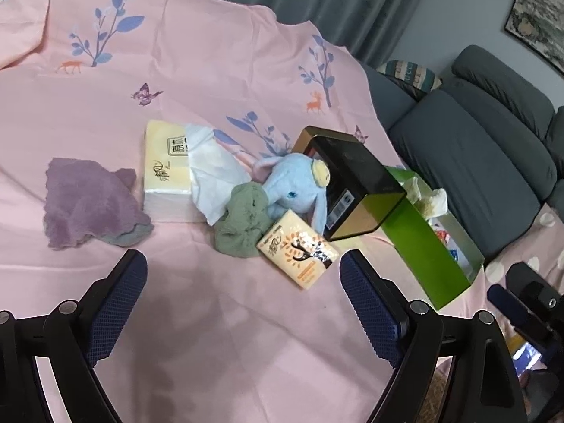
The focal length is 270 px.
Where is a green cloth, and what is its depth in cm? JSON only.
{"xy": [243, 225], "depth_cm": 23.6}
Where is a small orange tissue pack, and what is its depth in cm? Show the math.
Pixel: (297, 248)
Edge pixels: (279, 270), (314, 231)
Size in the image = sqrt((314 - 279)^2 + (270 - 231)^2) = 52 px
True size: about 5.3 cm
Depth = focal length * true size / size in the image = 270 * 5.3 / 52 = 27.5 cm
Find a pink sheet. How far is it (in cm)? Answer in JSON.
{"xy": [74, 108], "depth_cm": 33.7}
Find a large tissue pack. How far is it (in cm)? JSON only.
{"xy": [166, 171], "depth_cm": 25.2}
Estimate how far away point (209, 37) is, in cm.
56.4
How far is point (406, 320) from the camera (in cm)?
6.2
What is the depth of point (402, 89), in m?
1.03
